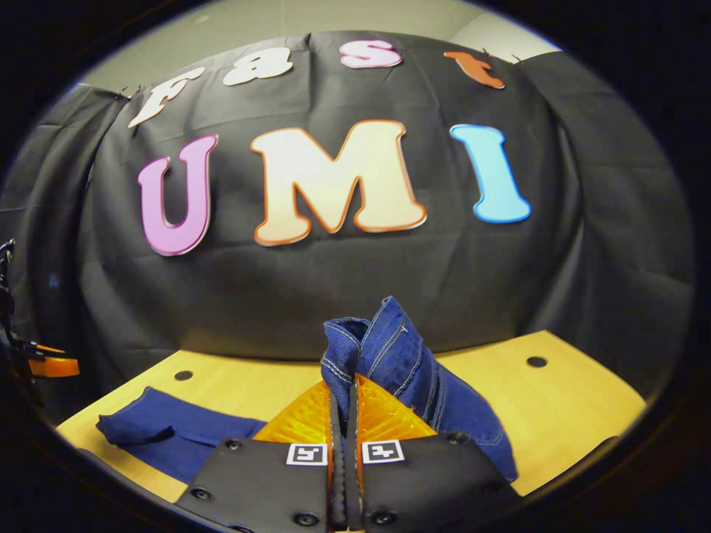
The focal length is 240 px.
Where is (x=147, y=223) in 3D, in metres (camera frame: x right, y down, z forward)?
(-0.663, -0.163, 0.523)

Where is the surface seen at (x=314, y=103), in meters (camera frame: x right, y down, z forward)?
(-0.112, -0.550, 0.532)

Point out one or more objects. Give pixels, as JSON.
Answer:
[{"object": "waist", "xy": [398, 362]}]

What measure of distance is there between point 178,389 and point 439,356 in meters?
0.80

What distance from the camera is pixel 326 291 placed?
2.147 ft

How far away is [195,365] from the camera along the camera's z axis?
0.61 meters

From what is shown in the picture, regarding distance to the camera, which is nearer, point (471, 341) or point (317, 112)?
point (317, 112)

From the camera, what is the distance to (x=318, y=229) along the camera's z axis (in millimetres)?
613

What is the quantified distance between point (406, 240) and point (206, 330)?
732 mm

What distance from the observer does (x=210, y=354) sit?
69.8 centimetres

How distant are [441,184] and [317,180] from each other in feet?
1.16

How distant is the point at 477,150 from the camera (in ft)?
1.87

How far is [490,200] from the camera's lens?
23.40 inches

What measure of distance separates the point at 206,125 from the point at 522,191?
1015mm

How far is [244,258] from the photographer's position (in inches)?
24.76

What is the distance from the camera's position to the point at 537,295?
2.065 ft
